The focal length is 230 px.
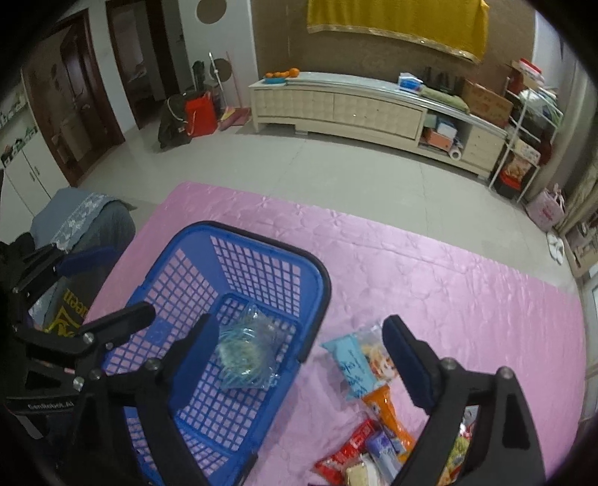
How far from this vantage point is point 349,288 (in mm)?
301

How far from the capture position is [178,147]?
1410 mm

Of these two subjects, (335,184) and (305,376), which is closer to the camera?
(305,376)

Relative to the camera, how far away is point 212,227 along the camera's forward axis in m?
0.212

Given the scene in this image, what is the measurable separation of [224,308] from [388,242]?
26.4 cm

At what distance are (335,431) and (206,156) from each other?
1501mm

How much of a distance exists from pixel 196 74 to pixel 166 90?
58.71 inches

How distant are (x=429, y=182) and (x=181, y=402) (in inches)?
52.74

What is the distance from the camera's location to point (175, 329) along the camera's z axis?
0.768 ft

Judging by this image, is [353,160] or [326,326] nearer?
[326,326]

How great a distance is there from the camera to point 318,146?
1266mm

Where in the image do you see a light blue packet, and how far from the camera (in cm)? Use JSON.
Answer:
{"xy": [351, 363], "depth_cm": 21.6}

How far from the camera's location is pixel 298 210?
38.3 cm

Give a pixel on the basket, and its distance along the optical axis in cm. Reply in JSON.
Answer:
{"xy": [262, 239], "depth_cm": 19.9}

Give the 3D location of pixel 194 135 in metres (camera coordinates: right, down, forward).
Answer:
(-0.814, -0.919, 1.459)

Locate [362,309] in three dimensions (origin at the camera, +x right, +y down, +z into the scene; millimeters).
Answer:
(81, 71, 283)

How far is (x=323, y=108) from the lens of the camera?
1153mm

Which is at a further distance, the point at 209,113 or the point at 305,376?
the point at 209,113

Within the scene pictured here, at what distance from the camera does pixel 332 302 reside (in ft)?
0.952
